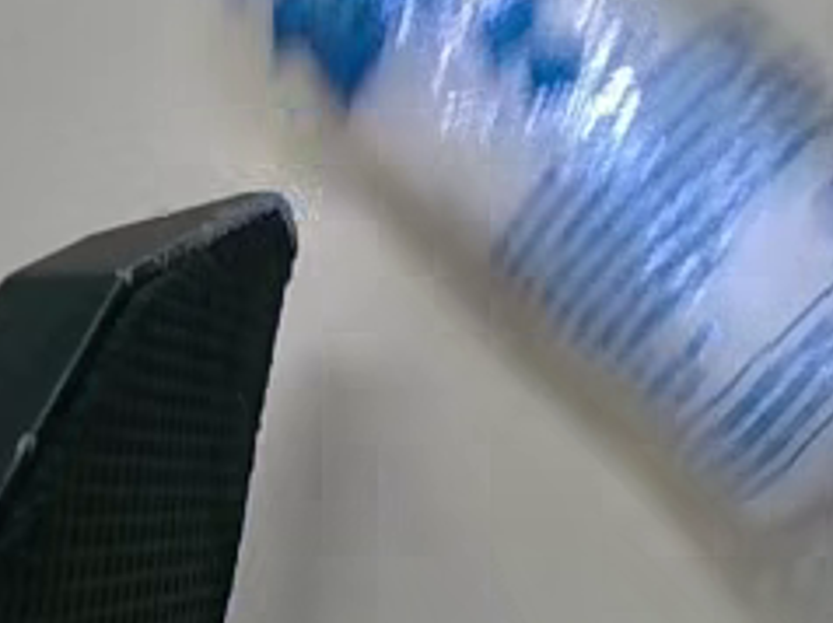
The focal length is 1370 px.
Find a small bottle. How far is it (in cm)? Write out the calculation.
Location: (652, 166)
Endpoints: (541, 319), (816, 65)
Size in pixels = √((816 - 541)² + (319 - 65)²) = 374 px
Actual size ≈ 3.4 cm
Distance = focal length · actual size / size in pixels = 1370 · 3.4 / 374 = 12.5 cm
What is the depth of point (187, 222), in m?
0.09
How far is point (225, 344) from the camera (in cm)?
8.8
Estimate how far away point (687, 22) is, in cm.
12.1
